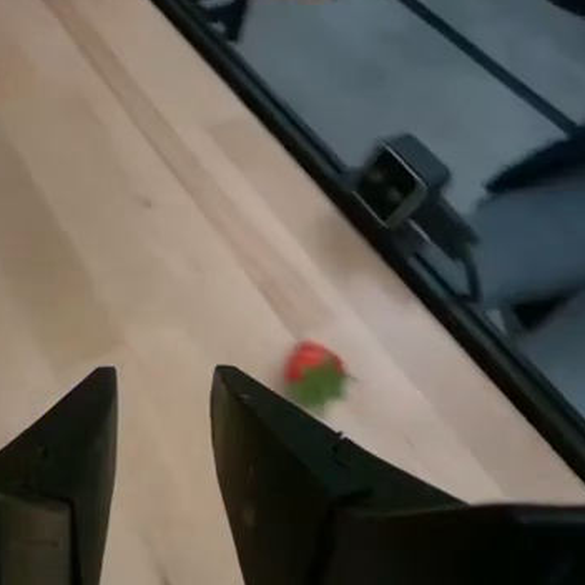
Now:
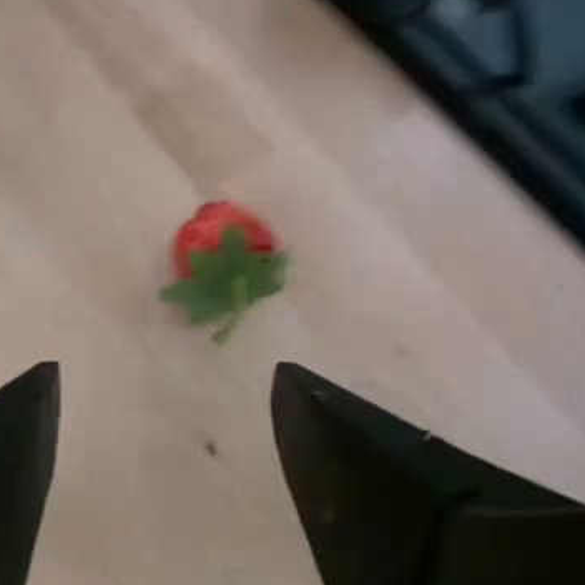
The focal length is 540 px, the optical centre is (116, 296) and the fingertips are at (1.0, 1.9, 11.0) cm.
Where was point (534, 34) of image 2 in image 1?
[478, 276]
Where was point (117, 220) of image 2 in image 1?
[248, 344]
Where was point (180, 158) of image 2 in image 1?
[283, 317]
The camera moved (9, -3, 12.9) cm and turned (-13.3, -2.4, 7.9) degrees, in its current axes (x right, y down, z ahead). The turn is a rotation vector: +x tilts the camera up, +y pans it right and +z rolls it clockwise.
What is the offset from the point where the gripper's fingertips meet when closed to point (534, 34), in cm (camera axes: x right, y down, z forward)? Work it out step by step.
Same point in image 1: (478, 276)
Lens distortion: small
With the camera's turn undone = (478, 276) rotated by (13.3, 2.4, -7.9) degrees = (515, 88)
Parallax in y = 88 - 34 = 54 px
Pixels from centre = 88 - 296 = -208 px
Depth = (focal length * move down - pixels from centre * move ahead) / parallax = (540 * (-3) - (-208) * 12.9) / 54 = (-1620 - (-2683.2)) / 54 = 1063.2 / 54 = 19.7 cm
Right of the camera: about 15.5 cm
Down from the camera: about -9.7 cm
Offset = (right, down, depth) - fingertips = (15.5, -9.7, 19.7) - (1.0, 1.9, 11.0) = (14.5, -11.6, 8.7) cm
Between the fingers? no
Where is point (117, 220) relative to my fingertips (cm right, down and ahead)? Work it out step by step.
Same point in image 1: (248, 344)
Lens distortion: small
With the camera's turn undone = (248, 344) rotated by (13.3, 2.4, -7.9) degrees = (270, 197)
Parallax in x = 270 - 117 = 153 px
Pixels from centre = 270 - 116 = 154 px
Depth = (focal length * move right - pixels from centre * move ahead) / parallax = (540 * 9 - 154 * 12.9) / 153 = (4860 - 1986.6) / 153 = 2873.4 / 153 = 18.8 cm
Right of the camera = (x - centre x) * depth / focal length = (117 - 116) * 18.8 / 540 = 0.0 cm
Down from the camera = (y - centre y) * depth / focal length = (220 - 296) * 18.8 / 540 = -2.6 cm
Offset = (right, down, depth) - fingertips = (0.0, -2.6, 18.8) - (1.0, 1.9, 11.0) = (-1.0, -4.5, 7.8) cm
Between the fingers? no
